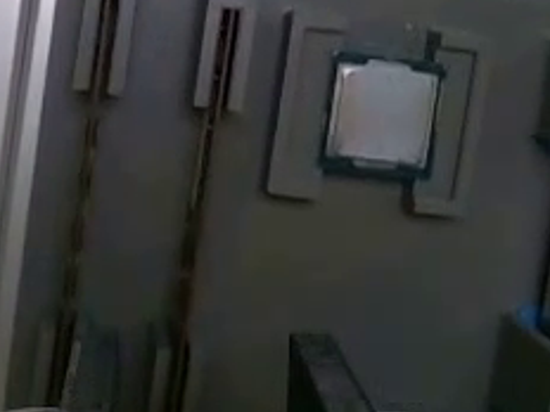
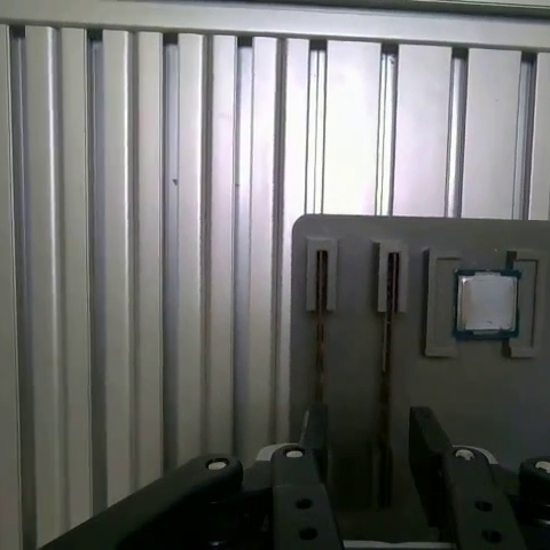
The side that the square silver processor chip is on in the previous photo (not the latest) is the right.
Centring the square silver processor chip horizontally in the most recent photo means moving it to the left.
